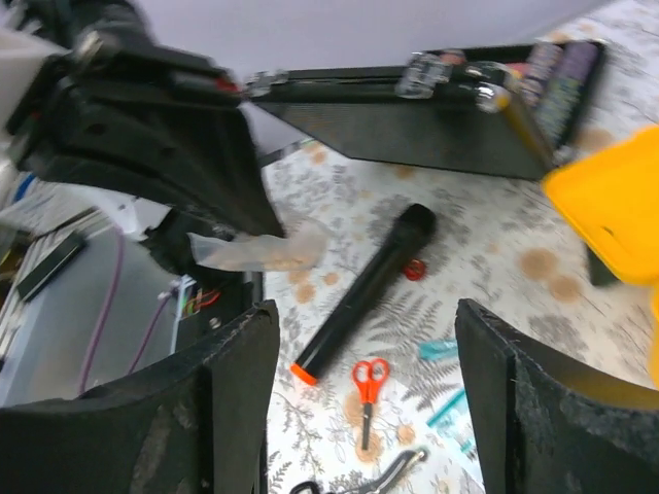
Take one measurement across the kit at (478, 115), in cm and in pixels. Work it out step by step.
Physical size ≈ 34.0 cm
Edge pixels: (297, 127), (585, 108)
Size in pixels = √((585 - 297)² + (127 - 108)²) = 289 px
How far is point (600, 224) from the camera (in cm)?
37.7
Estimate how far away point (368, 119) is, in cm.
43.2
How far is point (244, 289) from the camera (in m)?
0.616
